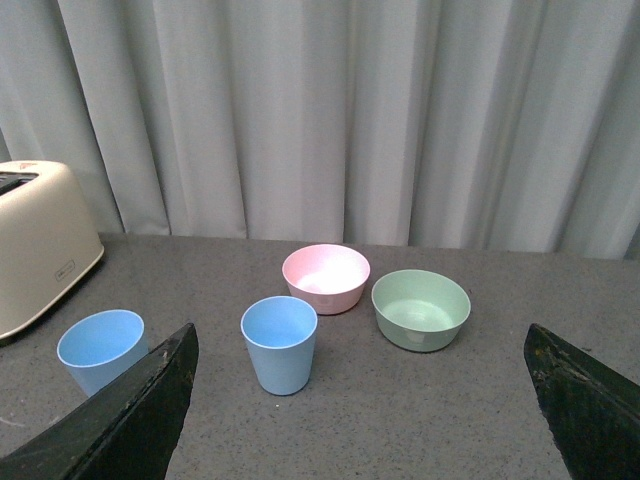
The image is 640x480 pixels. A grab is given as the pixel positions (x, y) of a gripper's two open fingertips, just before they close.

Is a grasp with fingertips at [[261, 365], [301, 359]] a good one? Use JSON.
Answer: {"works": false, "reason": "too_narrow"}

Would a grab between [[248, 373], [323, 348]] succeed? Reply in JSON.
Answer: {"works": true}

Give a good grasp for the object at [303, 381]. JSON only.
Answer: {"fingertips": [[239, 366], [324, 359]]}

